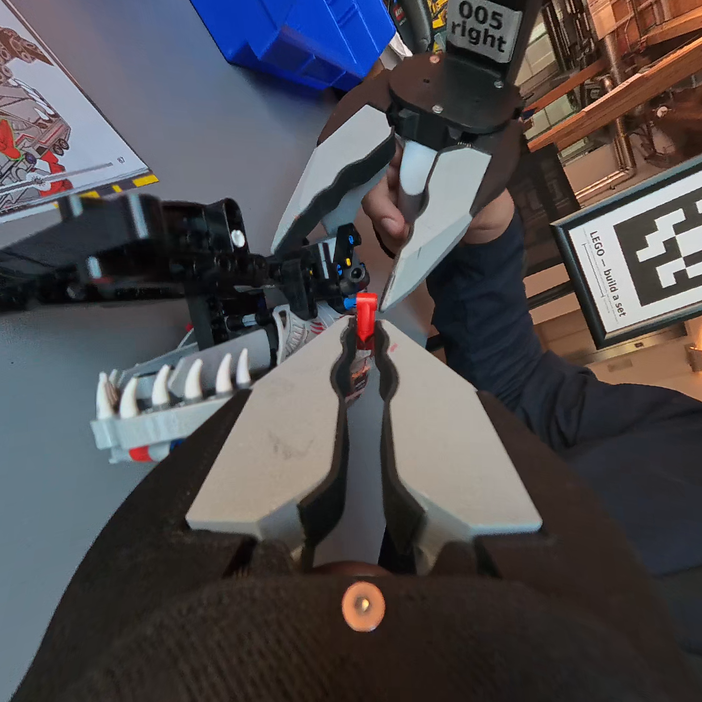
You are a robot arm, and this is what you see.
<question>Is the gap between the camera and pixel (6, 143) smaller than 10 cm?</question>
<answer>no</answer>
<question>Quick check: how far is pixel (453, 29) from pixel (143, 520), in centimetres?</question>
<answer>It's about 25.8 cm.</answer>
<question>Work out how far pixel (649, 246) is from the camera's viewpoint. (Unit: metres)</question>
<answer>Around 0.579 m.</answer>
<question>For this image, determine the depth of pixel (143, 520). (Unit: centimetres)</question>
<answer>Close to 6.6 cm.</answer>
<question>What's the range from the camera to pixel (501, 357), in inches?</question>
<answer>Around 14.2 in.</answer>
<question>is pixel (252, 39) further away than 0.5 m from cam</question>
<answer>no</answer>
